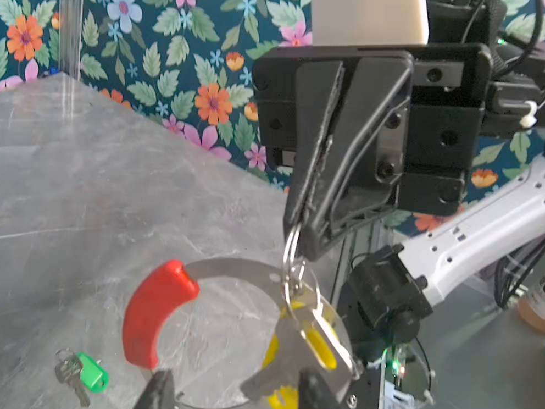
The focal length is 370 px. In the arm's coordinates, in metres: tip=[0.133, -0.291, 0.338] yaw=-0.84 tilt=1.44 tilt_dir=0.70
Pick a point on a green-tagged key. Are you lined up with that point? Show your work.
Green-tagged key: pixel (93, 375)
Spot straight below the gripper: below the picture
Error right in the picture ≈ -0.068 m
Error up in the picture ≈ 0.164 m
Picture right, in the arm's axes = (cos(yaw), sin(yaw)) = (cos(-0.84), sin(-0.84)) = (0.667, -0.745)
Picture up, in the arm's axes = (-sin(yaw), cos(yaw)) = (0.745, 0.667)
Move = error right × picture right + error up × picture up = -0.068 × (0.667, -0.745) + 0.164 × (0.745, 0.667) = (0.077, 0.160) m
Target = tip + move = (0.133, -0.291) + (0.077, 0.160) = (0.210, -0.131) m
Distance to move = √(0.077² + 0.160²) = 0.178 m
Lined up (within 0.02 m)? 0.178 ≥ 0.02, so no
